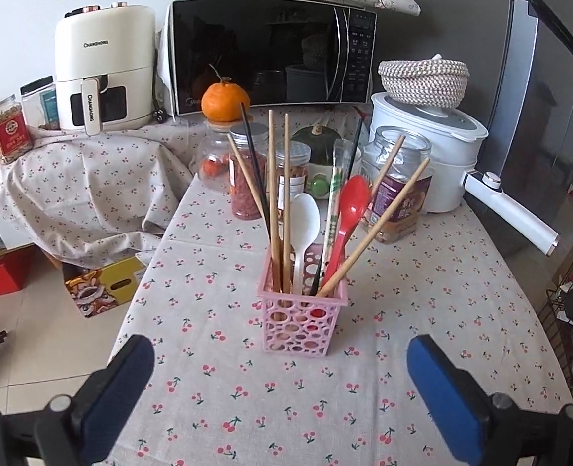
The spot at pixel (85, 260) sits 61.1 centimetres from the camera.
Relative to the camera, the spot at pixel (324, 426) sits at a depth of 24.3 centimetres.
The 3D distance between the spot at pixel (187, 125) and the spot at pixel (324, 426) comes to 59.8 centimetres.
